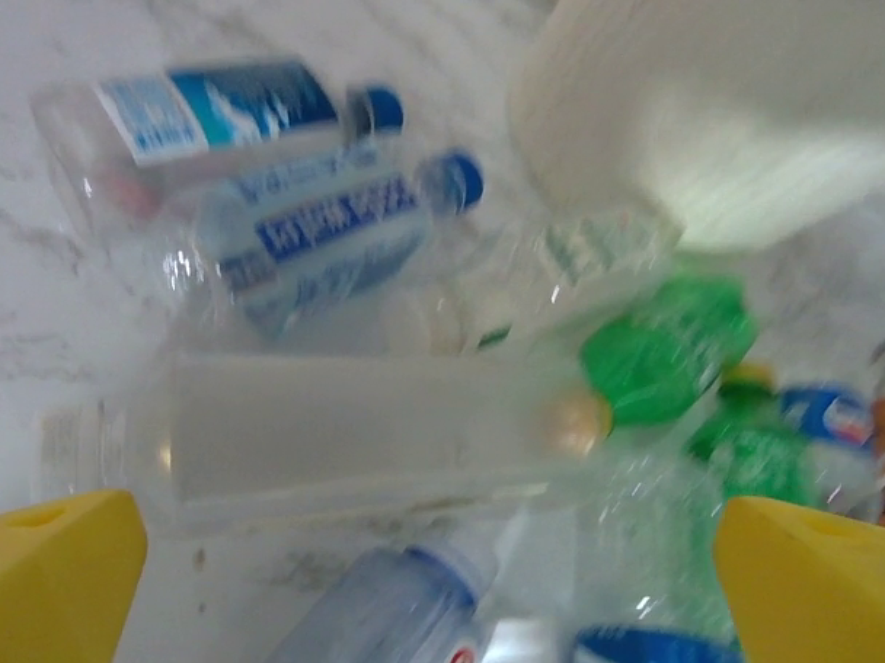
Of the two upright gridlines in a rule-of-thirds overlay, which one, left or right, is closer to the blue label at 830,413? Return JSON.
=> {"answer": "right"}
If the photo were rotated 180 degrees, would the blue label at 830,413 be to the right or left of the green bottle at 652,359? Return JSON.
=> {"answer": "left"}
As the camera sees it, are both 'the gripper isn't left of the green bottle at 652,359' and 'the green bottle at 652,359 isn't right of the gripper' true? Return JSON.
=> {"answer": "no"}
